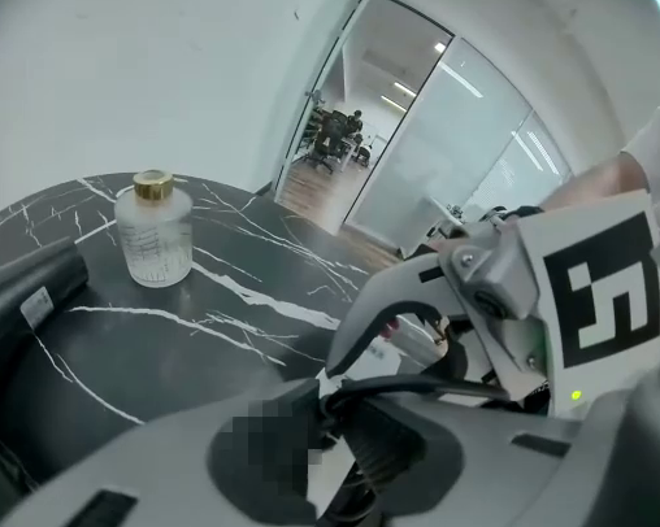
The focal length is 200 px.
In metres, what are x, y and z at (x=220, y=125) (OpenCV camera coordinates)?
(-0.465, -0.614, 0.704)

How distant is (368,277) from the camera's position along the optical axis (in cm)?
32.4

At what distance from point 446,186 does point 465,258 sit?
2350 mm

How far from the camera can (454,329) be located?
4.15 inches

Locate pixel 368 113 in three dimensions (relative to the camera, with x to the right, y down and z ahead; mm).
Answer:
(693, -2742, 3139)

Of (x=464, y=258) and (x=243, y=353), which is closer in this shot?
(x=464, y=258)

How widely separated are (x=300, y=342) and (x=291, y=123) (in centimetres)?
201.3

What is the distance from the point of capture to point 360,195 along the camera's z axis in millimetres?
2142

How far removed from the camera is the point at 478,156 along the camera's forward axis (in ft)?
5.582

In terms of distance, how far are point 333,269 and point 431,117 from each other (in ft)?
7.264

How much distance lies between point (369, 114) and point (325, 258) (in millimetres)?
3999

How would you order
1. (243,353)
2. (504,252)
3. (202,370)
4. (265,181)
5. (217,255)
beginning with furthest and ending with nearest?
(265,181) > (217,255) > (243,353) > (202,370) > (504,252)

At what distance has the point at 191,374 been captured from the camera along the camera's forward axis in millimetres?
113

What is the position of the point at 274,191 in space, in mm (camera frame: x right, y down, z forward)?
(-582, -778, 2016)

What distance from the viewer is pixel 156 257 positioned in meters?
0.130

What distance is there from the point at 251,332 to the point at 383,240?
230.8 centimetres

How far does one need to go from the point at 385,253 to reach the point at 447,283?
2210 mm

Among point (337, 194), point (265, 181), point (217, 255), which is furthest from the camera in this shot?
point (337, 194)

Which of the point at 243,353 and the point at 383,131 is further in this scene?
the point at 383,131

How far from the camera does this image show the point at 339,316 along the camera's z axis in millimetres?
230

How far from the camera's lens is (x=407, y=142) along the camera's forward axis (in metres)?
1.787

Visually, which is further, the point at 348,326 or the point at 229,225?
the point at 229,225

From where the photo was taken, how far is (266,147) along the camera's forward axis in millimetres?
1379
